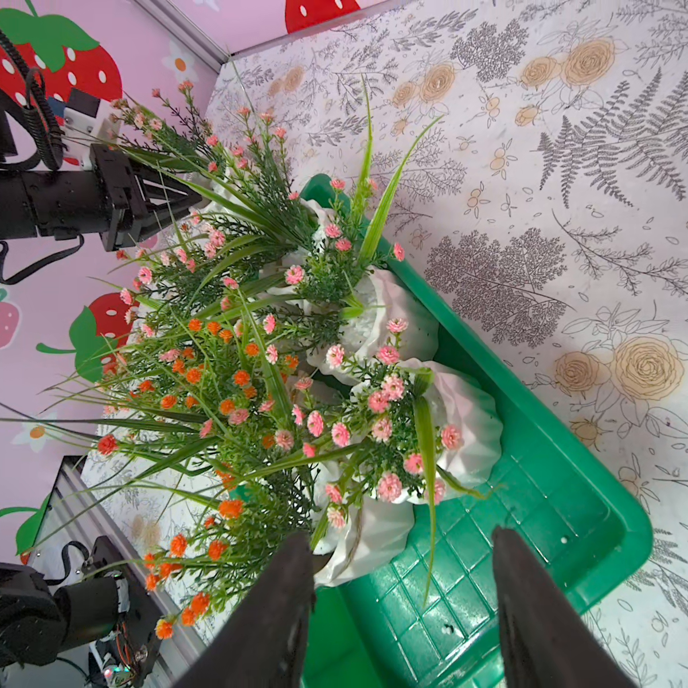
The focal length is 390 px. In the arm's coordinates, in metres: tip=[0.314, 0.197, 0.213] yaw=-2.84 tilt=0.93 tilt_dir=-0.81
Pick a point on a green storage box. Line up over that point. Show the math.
Green storage box: pixel (389, 641)
Going straight down, the gripper lands at: (554, 510)
Offset right in the picture ≈ -0.134 m
Offset up in the picture ≈ -0.093 m
Picture right, in the arm's axes = (cos(yaw), sin(yaw)) = (cos(-2.84), sin(-2.84)) = (-0.955, -0.297)
Picture up, in the arm's axes = (-sin(yaw), cos(yaw)) = (0.297, -0.955)
Move = offset right × picture right + offset up × picture up = -0.134 × (-0.955, -0.297) + (-0.093) × (0.297, -0.955) = (0.100, 0.129) m
Target = tip + move = (0.314, 0.197) + (0.100, 0.129) = (0.414, 0.326) m
Length of the move = √(0.100² + 0.129²) = 0.163 m
Lined up to begin with (within 0.02 m)? 0.163 ≥ 0.02, so no
